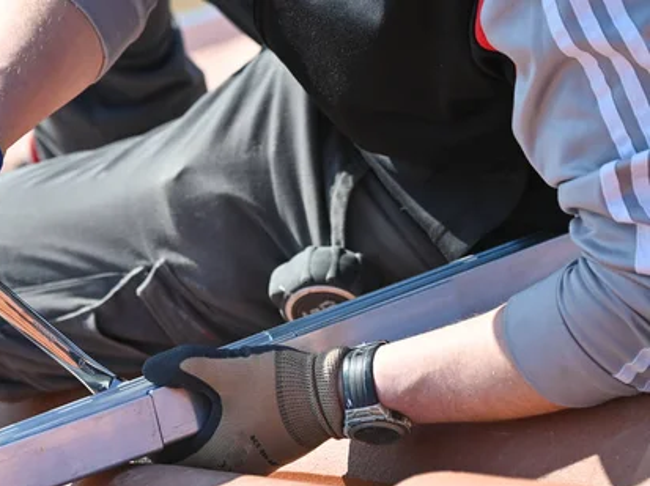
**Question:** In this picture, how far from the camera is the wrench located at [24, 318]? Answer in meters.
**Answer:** The depth is 1.56 m.

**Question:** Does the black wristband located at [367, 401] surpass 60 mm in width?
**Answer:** No

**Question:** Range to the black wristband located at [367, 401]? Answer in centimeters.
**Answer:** The depth is 151 cm.

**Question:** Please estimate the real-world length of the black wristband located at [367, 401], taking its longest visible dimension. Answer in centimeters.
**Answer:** I'd guess 7 cm.

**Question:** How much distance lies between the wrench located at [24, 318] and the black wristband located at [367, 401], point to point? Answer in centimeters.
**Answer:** Roughly 26 cm in a straight line.

